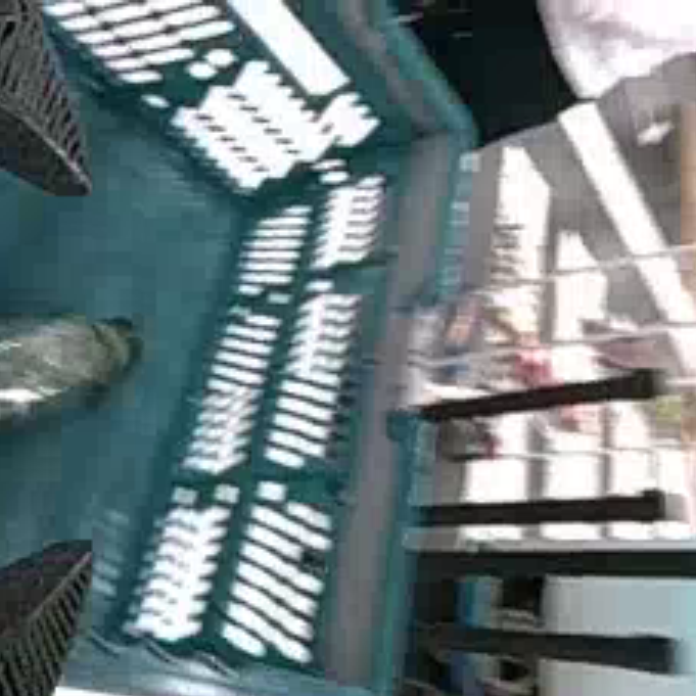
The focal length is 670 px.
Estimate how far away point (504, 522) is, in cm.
171.6
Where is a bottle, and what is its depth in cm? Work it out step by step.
Pixel: (29, 372)
Edges: (23, 318), (37, 409)
Span in the image = sqrt((37 - 23)^2 + (409 - 318)^2) = 92 px
True span ≈ 5.9 cm
Depth = focal length * true span / span in the image = 670 * 5.9 / 92 = 43.0 cm
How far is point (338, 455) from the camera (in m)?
0.430
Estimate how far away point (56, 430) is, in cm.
47.9
